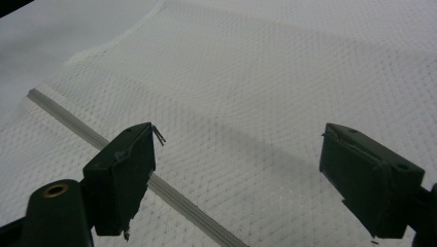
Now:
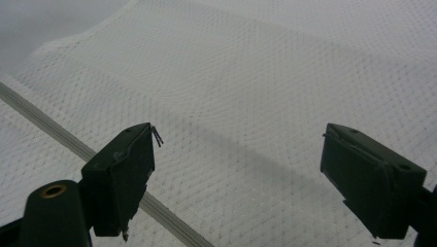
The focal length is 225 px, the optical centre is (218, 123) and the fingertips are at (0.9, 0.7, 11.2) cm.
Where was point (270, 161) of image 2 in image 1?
[298, 159]
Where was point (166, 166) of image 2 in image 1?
[193, 165]
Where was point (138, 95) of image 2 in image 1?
[164, 98]
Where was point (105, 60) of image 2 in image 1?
[131, 66]
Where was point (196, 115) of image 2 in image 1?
[220, 116]
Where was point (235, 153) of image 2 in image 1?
[261, 152]
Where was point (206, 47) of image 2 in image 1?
[227, 51]
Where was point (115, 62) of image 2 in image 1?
[141, 68]
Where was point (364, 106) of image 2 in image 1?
[392, 103]
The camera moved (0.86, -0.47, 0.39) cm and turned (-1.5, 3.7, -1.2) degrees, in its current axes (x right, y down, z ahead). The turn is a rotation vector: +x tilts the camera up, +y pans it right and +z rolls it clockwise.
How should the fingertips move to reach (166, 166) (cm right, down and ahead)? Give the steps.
In image 1: (193, 165)
Lens distortion: small, but the shift is too small to rely on once the turn is undone
Depth by eye ≈ 17.5 cm
Right of the camera = (x − centre x) × depth ÷ focal length = (166 − 218) × 17.5 ÷ 225 = -4.0 cm
Down from the camera = (y − centre y) × depth ÷ focal length = (166 − 123) × 17.5 ÷ 225 = 3.3 cm
From the fingertips = (right, down, depth) − fingertips = (-4.0, 3.3, 17.5) − (0.9, 0.7, 11.2) = (-4.9, 2.6, 6.3) cm
Is that point where the fingertips would close? no
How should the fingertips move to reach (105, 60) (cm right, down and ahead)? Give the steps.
In image 1: (131, 66)
Lens distortion: small
Corrected for the turn = (131, 66) rotated by (1.5, -3.7, 1.2) degrees = (114, 56)
Disparity in x = 114 − 105 = 9 px, too small to triangulate
Depth by eye ≈ 24.9 cm
Right of the camera ≈ -12.6 cm
Down from the camera ≈ -7.1 cm
From the fingertips = (right, down, depth) − fingertips = (-12.6, -7.1, 24.9) − (0.9, 0.7, 11.2) = (-13.5, -7.8, 13.7) cm
Is that point where the fingertips would close? no
